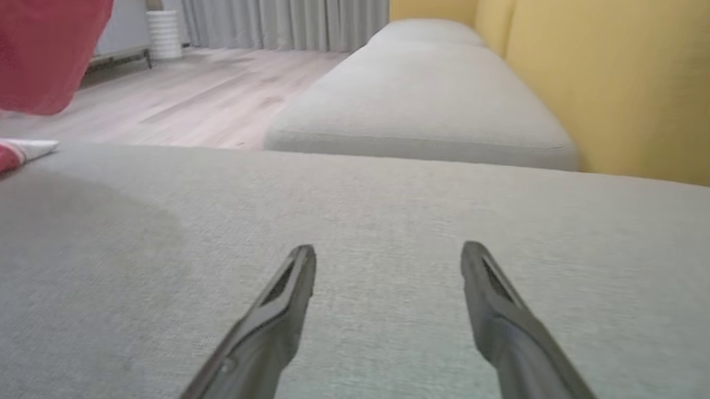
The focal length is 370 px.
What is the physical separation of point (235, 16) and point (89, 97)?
1.91 m

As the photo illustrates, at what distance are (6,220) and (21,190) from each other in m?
0.06

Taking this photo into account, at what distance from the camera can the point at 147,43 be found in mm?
2805

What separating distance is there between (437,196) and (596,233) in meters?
0.13

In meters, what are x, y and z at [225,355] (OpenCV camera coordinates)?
(-0.025, 0.030, 0.071)

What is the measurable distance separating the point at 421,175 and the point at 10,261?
13.17 inches

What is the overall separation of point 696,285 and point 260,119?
5.889 ft

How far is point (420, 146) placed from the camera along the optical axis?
60.2cm

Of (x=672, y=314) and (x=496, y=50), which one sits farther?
(x=496, y=50)

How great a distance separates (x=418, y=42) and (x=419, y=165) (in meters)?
1.11

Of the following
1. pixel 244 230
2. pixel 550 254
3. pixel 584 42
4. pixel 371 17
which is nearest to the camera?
pixel 550 254

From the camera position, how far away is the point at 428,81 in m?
0.80

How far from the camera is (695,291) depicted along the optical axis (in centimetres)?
21.6

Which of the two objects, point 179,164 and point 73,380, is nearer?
point 73,380

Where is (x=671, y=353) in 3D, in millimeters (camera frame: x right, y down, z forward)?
(171, 83, 177)

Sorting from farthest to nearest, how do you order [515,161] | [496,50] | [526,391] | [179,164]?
[496,50] → [515,161] → [179,164] → [526,391]

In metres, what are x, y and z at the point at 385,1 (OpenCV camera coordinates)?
(0.275, -1.770, 3.390)

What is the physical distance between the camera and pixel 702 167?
18.49 inches

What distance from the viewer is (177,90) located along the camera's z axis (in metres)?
2.29

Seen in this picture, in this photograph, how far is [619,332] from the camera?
189 millimetres

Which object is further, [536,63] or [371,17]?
[371,17]

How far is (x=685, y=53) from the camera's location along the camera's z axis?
1.437ft

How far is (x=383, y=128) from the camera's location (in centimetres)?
62.3
